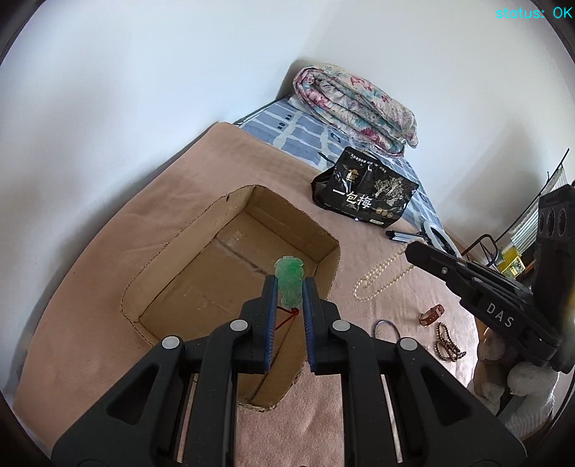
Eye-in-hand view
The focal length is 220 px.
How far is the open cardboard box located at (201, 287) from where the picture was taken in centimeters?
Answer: 25.0
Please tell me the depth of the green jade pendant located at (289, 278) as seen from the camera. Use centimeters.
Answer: 12.0
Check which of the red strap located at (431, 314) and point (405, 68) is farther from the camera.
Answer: point (405, 68)
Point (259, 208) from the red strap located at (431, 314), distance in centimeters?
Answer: 39.3
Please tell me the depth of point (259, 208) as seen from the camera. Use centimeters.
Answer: 35.3
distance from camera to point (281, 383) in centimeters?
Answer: 17.5
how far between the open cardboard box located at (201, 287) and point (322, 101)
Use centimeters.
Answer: 104.0
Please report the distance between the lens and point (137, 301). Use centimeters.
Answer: 17.7
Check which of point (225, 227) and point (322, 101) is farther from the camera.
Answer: point (322, 101)
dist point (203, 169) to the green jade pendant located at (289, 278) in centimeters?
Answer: 35.0
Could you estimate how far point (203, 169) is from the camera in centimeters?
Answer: 39.7
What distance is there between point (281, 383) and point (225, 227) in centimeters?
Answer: 22.8
